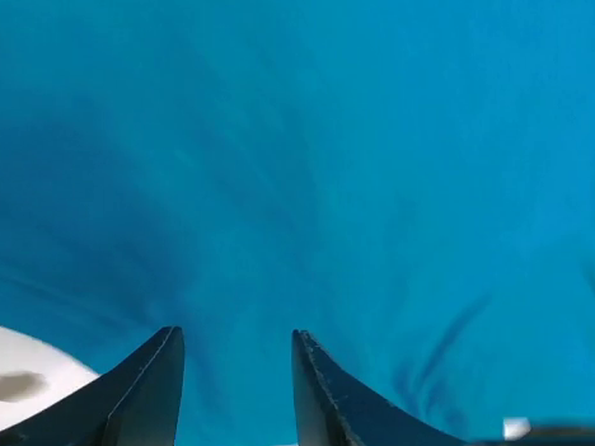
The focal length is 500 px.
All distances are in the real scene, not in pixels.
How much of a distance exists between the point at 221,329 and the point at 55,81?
0.11 metres

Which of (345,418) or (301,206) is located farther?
(301,206)

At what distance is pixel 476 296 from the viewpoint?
10.13 inches

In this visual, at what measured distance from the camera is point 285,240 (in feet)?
0.66

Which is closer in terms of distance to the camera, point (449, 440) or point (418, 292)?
point (449, 440)

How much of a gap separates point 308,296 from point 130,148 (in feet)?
0.32

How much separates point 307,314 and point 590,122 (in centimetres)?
16.7

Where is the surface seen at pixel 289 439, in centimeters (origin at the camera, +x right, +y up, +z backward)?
(-0.4, -10.8, -24.2)

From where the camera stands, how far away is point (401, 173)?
21.2cm

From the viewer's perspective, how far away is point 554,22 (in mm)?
220

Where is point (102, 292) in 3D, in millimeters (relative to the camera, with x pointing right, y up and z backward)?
(-72, -26, -177)

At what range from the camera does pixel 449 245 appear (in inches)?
9.42

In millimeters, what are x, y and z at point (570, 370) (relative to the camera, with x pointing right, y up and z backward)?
(170, -93, -314)

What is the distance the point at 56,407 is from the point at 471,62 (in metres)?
0.19

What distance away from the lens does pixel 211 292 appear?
0.20m

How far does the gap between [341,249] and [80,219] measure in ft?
0.35

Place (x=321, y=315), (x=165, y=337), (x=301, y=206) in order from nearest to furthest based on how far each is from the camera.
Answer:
(x=165, y=337)
(x=301, y=206)
(x=321, y=315)

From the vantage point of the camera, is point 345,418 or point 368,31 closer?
point 345,418

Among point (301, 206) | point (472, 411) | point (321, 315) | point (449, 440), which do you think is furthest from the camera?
point (472, 411)

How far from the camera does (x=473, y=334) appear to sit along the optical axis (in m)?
0.27

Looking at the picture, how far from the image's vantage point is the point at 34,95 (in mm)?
145

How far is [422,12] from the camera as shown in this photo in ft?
0.62

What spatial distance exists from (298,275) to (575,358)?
210mm
